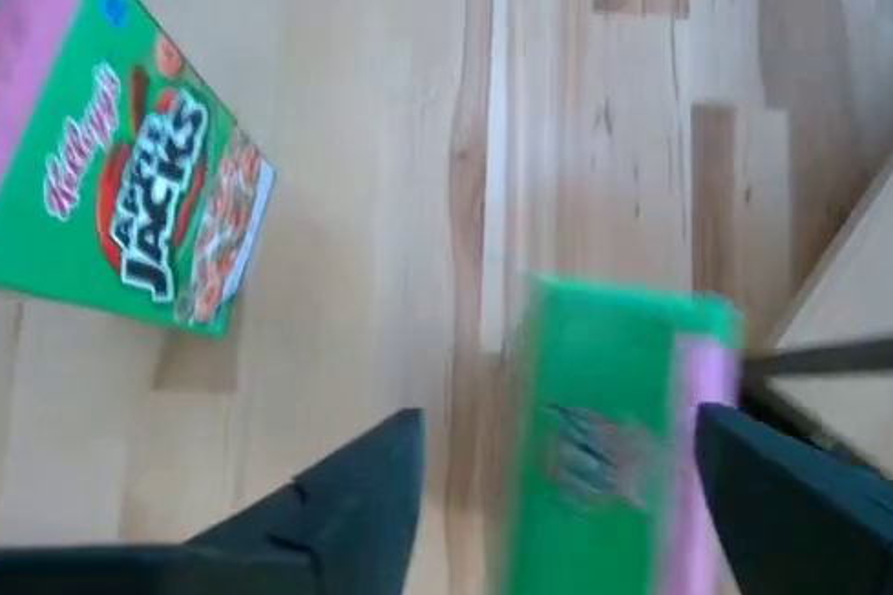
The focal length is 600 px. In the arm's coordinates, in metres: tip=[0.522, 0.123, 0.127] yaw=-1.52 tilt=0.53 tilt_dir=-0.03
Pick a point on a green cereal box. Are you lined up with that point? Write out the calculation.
Green cereal box: pixel (95, 172)
Going straight down, the gripper lands at: (563, 427)
Error right in the picture ~ -0.107 m
Error up in the picture ~ 0.060 m
Picture right, in the arm's axes = (cos(yaw), sin(yaw)) = (cos(-1.52), sin(-1.52)) = (0.051, -0.999)
Picture up, in the arm's axes = (-sin(yaw), cos(yaw)) = (0.999, 0.051)
Move = error right * picture right + error up * picture up = -0.107 * (0.051, -0.999) + 0.060 * (0.999, 0.051) = (0.054, 0.110) m
Target = tip + move = (0.522, 0.123) + (0.054, 0.110) = (0.576, 0.233) m
Distance to move = sqrt(0.054**2 + 0.110**2) = 0.123 m
Lined up (within 0.02 m)? 0.123 >= 0.02, so no
